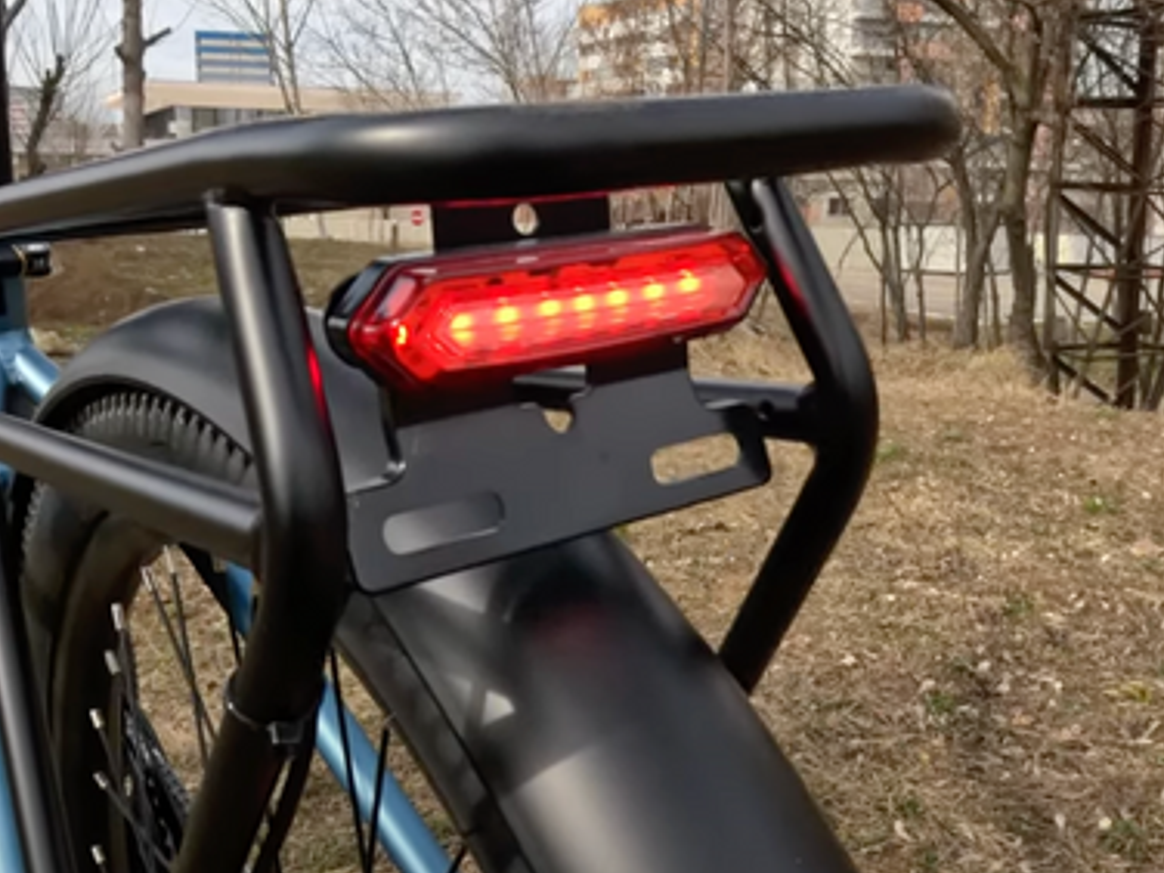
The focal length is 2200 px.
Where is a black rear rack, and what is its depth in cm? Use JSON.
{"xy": [456, 162], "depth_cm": 50.6}
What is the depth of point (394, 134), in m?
0.508
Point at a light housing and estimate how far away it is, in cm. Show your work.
Location: (543, 304)
Edge pixels: (335, 332), (763, 273)
Span in the image = √((763 - 335)² + (332 - 273)²) = 432 px
True span ≈ 11.1 cm
Distance = focal length × true span / span in the image = 2200 × 11.1 / 432 = 56.5 cm
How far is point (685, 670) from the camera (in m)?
0.602
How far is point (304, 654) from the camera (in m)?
0.536
